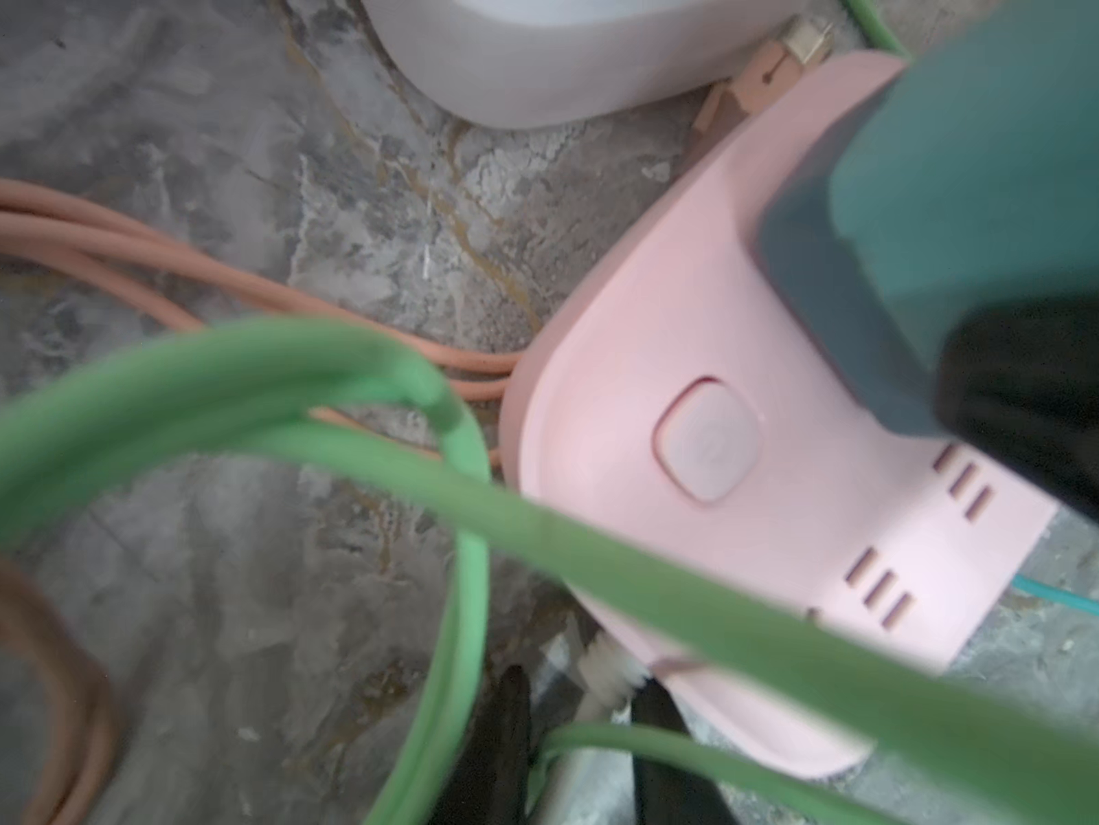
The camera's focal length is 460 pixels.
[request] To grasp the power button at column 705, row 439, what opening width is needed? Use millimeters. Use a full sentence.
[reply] The span of the power button at column 705, row 439 from edge to edge is 15 mm.
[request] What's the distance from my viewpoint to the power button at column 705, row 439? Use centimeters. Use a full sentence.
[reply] The distance from the camera to the power button at column 705, row 439 is 6.9 cm.
